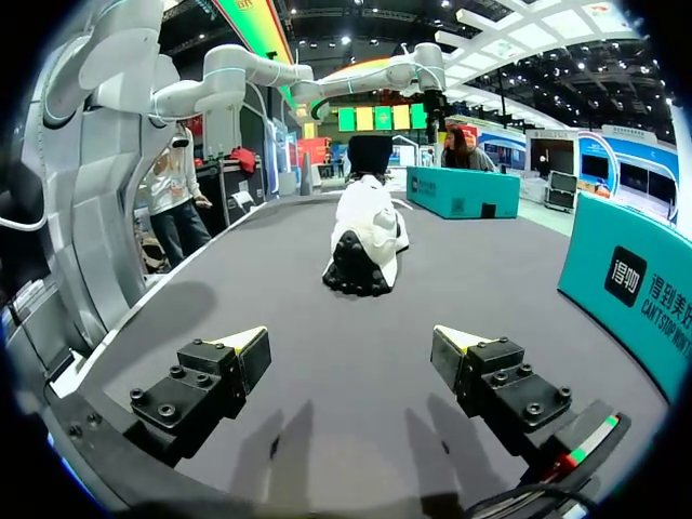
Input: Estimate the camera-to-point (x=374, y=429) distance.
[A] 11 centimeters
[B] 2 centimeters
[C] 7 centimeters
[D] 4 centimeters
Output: [A]
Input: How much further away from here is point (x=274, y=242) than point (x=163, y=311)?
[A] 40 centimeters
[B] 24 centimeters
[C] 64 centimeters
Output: [B]
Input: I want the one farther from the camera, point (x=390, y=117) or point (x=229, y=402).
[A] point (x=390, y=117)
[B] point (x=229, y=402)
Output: [A]
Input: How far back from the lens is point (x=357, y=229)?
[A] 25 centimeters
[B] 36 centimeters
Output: [A]
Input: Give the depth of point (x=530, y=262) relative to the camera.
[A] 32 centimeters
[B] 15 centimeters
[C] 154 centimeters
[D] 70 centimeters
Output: [A]
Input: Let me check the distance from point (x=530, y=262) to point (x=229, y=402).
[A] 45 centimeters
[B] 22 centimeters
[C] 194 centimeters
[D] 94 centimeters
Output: [A]
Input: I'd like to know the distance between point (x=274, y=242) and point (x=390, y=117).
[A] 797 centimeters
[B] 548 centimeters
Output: [A]
